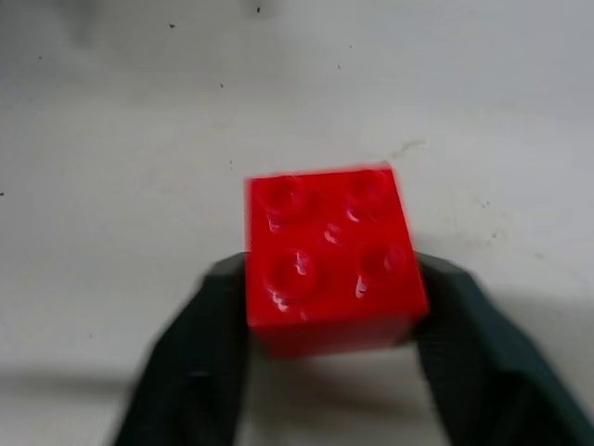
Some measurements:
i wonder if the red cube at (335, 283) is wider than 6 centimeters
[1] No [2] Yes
1
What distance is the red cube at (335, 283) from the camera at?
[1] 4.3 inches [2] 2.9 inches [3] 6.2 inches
2
